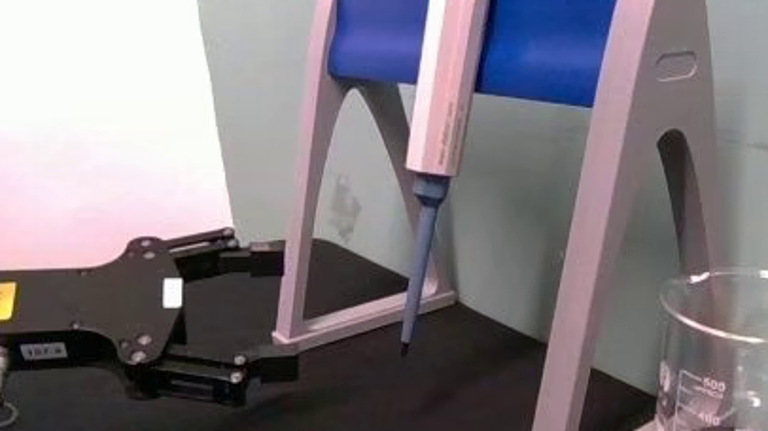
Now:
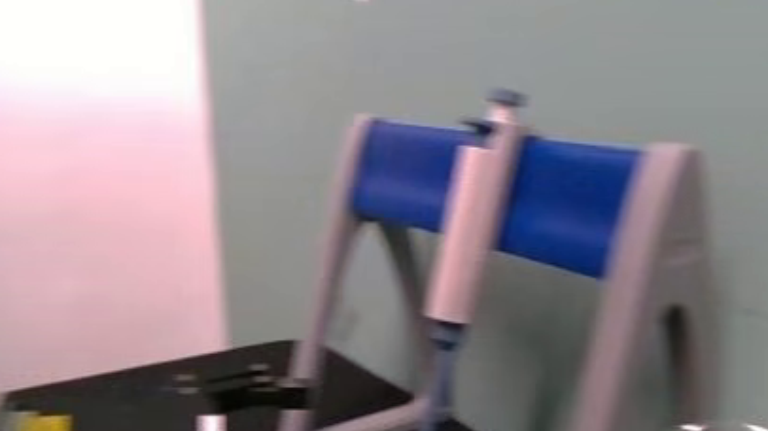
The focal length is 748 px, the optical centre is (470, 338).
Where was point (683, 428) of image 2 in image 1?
[691, 278]
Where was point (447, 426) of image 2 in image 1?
[450, 308]
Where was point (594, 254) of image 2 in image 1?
[583, 82]
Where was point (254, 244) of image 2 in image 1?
[250, 140]
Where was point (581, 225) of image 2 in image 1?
[568, 51]
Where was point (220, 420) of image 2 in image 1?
[182, 287]
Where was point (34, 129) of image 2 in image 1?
[10, 27]
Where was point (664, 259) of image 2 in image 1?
[659, 76]
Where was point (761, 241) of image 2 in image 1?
out of view
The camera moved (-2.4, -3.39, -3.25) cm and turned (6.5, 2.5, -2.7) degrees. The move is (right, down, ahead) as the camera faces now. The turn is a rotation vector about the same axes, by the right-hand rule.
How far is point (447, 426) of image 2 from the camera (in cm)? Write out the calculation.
Same point in image 1: (450, 308)
Lens distortion: small
Corrected for the turn = (450, 308) rotated by (-6.5, -2.5, 2.7) degrees = (417, 391)
Disparity in y = 391 − 426 = -35 px
Pixels from centre = 391 − 338 = 53 px
Depth = (focal length × move down − pixels from centre × move ahead) ÷ disparity = (748 × (-3.39) − 53 × (-3.25)) ÷ (-35) = (-2535.72 − (-172.25)) ÷ (-35) = -2363.47 ÷ (-35) = 67.5 cm
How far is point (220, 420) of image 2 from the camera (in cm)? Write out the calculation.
Same point in image 1: (182, 287)
Lens distortion: small
Corrected for the turn = (182, 287) rotated by (-6.5, -2.5, 2.7) degrees = (145, 357)
Disparity in x = 145 − 220 = -75 px
Pixels from centre = 145 − 470 = -325 px
Depth = (focal length × move right − pixels from centre × move ahead) ÷ disparity = (748 × (-2.4) − (-325) × (-3.25)) ÷ (-75) = (-1795.2 − 1056.25) ÷ (-75) = -2851.45 ÷ (-75) = 38.0 cm
